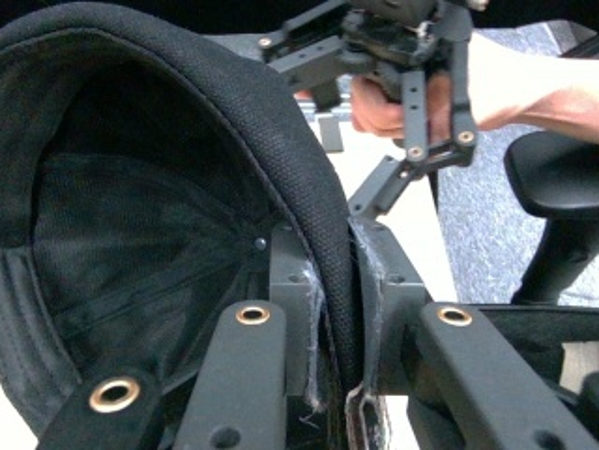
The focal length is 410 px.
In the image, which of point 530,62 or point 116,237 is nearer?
point 116,237

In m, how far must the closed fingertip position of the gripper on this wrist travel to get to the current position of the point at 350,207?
0.078

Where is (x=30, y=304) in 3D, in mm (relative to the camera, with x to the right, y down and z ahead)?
(-122, 36, 181)

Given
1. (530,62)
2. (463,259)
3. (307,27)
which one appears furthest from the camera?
(463,259)

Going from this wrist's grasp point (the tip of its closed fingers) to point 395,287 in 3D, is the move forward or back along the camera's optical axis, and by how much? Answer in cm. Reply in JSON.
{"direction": "back", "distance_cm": 3.5}

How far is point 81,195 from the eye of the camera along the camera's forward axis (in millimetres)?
186

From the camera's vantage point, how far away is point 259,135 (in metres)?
0.086

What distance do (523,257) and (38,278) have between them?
114.5 cm

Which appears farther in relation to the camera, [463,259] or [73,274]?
[463,259]

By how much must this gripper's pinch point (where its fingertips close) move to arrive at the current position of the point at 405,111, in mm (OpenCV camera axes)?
(43, -62, 83)

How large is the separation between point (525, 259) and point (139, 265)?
1106mm

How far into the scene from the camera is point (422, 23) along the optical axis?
0.207 meters

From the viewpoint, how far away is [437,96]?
0.206 meters

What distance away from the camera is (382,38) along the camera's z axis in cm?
21.3

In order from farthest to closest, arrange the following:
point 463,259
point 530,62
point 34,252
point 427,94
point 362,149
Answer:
point 463,259, point 362,149, point 530,62, point 427,94, point 34,252

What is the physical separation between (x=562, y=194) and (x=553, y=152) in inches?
1.81

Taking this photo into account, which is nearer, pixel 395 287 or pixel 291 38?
pixel 395 287

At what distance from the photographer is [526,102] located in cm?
27.1

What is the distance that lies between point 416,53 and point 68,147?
0.561 ft

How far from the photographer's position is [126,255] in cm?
19.6

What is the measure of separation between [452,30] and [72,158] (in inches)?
7.60

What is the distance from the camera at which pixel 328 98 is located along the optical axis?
0.241m

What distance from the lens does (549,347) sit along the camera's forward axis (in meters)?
0.432

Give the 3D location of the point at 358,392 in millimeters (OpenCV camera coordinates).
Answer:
(13, 36, 88)

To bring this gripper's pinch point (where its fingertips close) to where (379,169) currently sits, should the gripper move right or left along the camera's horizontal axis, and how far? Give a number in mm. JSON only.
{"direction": "right", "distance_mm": 30}

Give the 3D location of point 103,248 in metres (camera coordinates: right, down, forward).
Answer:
(-0.094, 0.011, 0.193)

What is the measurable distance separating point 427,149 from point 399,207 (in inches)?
6.65
